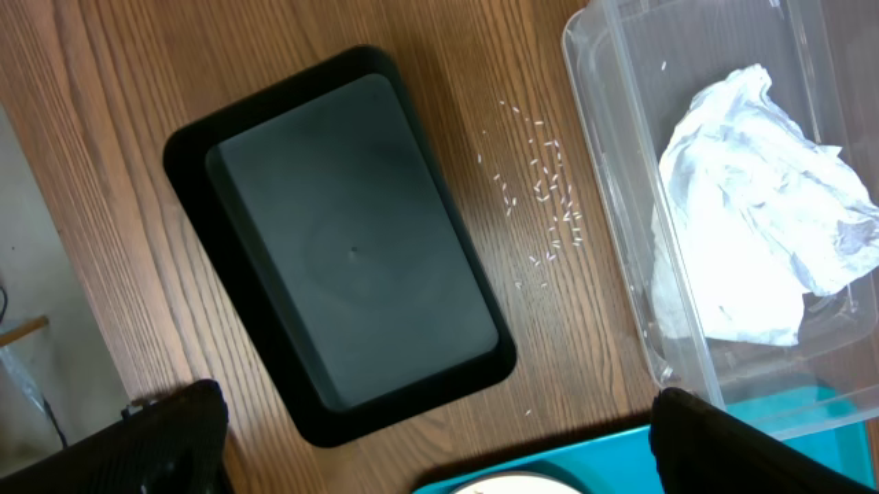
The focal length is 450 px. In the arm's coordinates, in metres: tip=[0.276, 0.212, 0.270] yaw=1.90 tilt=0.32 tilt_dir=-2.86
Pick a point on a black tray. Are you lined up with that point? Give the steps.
Black tray: at (306, 180)
Going straight down, the gripper lands at: (434, 244)
Error right in the image ≈ -0.105 m
Error up in the image ≈ 0.052 m
Image right, in the arm's axes = (cos(yaw), sin(yaw)) = (cos(1.90), sin(1.90)) = (-0.323, 0.946)
Image up, in the arm's axes = (-sin(yaw), cos(yaw)) = (-0.946, -0.323)
Move = error right · image right + error up · image up = -0.105 · (-0.323, 0.946) + 0.052 · (-0.946, -0.323) = (-0.015, -0.116) m
Target = tip + move = (0.276, 0.212) + (-0.015, -0.116) = (0.261, 0.096) m
Length of the move = √((-0.015)² + (-0.116)²) = 0.117 m
Lined up (within 0.02 m)? 0.117 ≥ 0.02, so no
